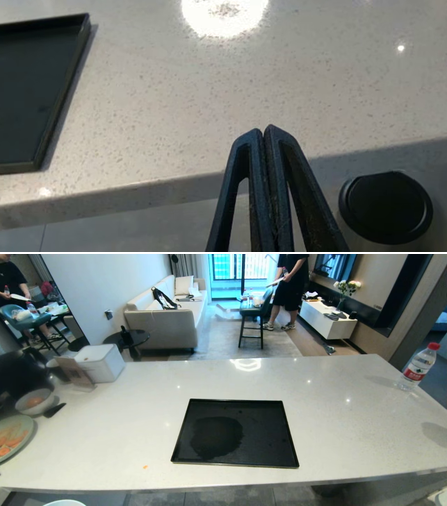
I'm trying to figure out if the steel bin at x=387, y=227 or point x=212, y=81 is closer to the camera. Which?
point x=212, y=81
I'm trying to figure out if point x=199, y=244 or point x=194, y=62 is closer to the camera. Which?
point x=194, y=62
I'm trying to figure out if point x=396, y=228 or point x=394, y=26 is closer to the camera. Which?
point x=394, y=26
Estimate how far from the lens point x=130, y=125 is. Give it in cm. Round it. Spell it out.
forty centimetres
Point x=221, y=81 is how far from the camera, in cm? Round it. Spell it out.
forty-three centimetres
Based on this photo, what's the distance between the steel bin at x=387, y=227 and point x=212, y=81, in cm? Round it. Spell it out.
sixty centimetres
